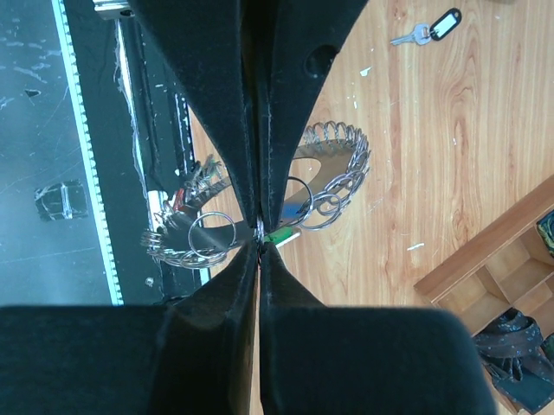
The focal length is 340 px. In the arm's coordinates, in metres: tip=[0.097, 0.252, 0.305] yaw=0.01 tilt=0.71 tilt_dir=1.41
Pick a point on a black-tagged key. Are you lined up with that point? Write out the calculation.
Black-tagged key: at (451, 19)
Going straight down, the gripper lands at: (236, 182)
Error right in the picture ≈ 0.274 m
Error up in the picture ≈ 0.207 m
Picture right, in the arm's axes = (cos(yaw), sin(yaw)) = (cos(0.01), sin(0.01)) = (1.000, 0.010)
Picture up, in the arm's axes = (-sin(yaw), cos(yaw)) = (-0.010, 1.000)
Move = error right * picture right + error up * picture up = 0.274 * (1.000, 0.010) + 0.207 * (-0.010, 1.000) = (0.272, 0.210) m
Goal = tip + move = (0.097, 0.252) + (0.272, 0.210) = (0.369, 0.462) m
Length of the move = sqrt(0.272^2 + 0.210^2) = 0.344 m
Lined up (within 0.02 m)? 0.344 >= 0.02, so no
